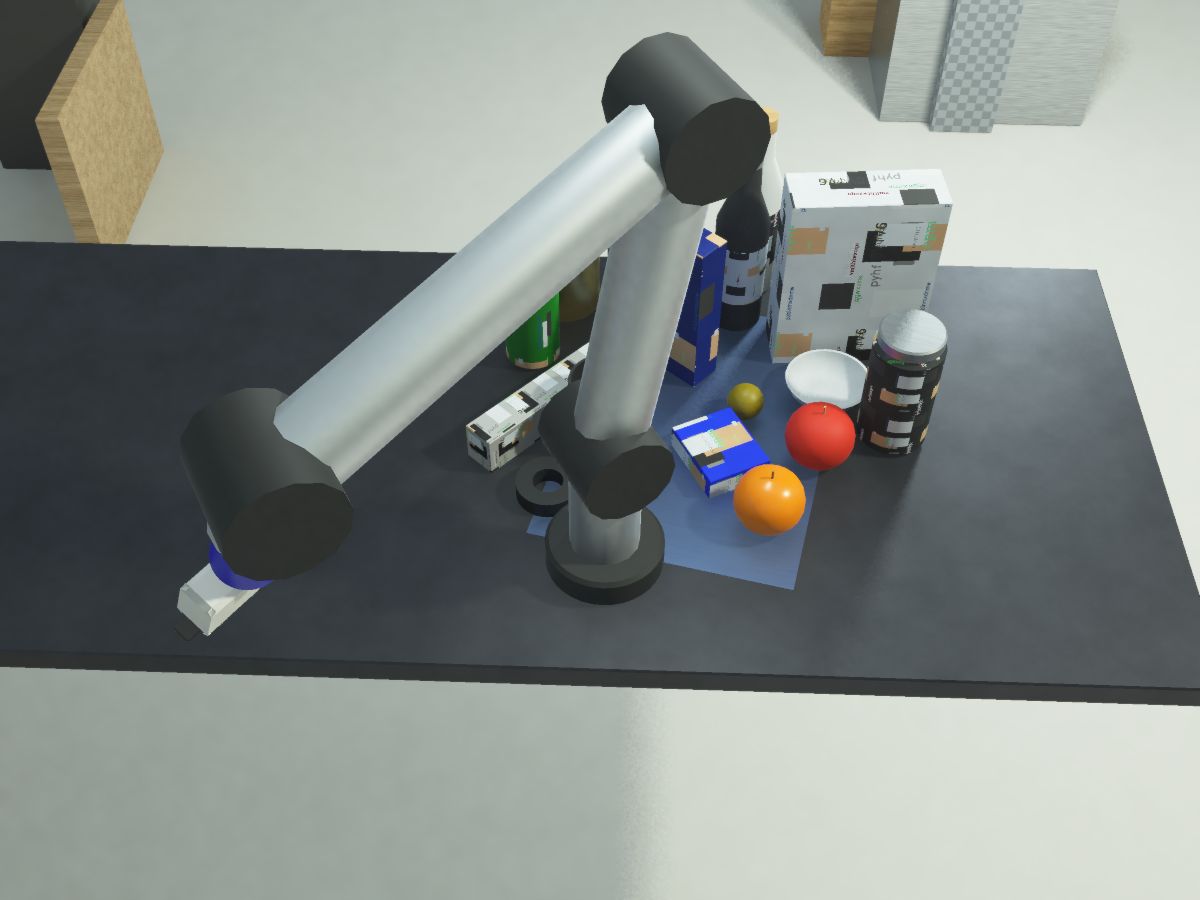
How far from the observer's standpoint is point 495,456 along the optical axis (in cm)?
143.9

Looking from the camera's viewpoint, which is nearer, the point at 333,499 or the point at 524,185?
the point at 333,499

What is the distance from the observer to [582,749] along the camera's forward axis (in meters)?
2.159

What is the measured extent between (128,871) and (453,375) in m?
1.387

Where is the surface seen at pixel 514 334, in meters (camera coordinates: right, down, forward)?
(-0.094, -0.127, 1.519)

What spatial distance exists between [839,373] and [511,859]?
935 mm

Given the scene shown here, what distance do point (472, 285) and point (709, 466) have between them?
53.1cm

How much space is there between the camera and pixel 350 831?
2064 millimetres

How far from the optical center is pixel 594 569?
52.08 inches

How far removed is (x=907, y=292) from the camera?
149.6 centimetres

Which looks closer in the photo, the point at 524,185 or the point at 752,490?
the point at 752,490

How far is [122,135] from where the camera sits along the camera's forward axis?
2.951m

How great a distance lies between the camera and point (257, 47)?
11.548ft

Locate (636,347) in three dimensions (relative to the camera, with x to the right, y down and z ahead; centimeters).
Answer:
(3.0, -8.4, 113.3)

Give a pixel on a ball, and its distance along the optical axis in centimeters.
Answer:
[745,401], 147.7 centimeters

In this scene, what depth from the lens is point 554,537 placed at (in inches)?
53.11

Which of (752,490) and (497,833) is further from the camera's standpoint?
(497,833)

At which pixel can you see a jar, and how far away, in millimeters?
(901, 381), 1385 millimeters

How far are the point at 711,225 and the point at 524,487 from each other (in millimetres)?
1741
